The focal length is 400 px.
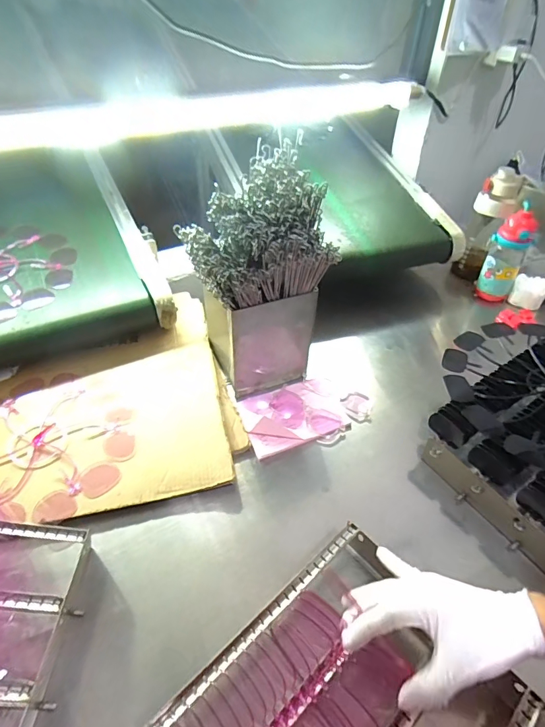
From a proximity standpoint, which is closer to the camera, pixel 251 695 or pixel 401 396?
pixel 251 695

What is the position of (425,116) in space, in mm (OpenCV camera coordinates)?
(385, -620, 1014)

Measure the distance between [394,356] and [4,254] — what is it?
2.631 ft

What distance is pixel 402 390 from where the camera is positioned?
0.788 m

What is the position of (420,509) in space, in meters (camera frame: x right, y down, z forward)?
(0.249, 0.245, 0.679)

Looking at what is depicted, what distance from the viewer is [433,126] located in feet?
3.424

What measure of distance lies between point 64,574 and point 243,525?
242 mm

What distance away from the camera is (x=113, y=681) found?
0.460m

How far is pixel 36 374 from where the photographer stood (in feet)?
2.472

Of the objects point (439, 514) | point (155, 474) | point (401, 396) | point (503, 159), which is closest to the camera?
point (155, 474)

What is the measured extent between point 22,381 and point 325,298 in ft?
2.222

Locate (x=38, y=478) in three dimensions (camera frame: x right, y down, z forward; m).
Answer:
(-0.346, 0.170, 0.597)

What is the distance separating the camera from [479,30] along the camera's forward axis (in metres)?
0.904

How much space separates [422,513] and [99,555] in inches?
19.71

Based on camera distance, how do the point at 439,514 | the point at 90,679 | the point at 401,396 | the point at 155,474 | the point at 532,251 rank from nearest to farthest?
the point at 90,679
the point at 155,474
the point at 439,514
the point at 401,396
the point at 532,251

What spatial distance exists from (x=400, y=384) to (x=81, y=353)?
626 millimetres

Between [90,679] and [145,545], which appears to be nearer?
[90,679]

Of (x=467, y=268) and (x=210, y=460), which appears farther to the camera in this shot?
(x=467, y=268)

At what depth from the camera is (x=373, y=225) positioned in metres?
0.956

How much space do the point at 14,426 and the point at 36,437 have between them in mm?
45

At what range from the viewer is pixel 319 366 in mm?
809

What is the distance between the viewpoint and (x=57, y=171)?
100.4cm

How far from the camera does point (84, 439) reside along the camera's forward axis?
644mm
